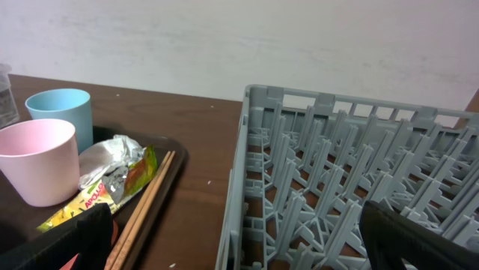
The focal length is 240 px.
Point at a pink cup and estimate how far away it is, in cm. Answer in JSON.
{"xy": [54, 162], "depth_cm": 24.6}
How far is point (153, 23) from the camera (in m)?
0.54
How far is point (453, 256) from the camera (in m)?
0.06
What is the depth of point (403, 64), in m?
0.55
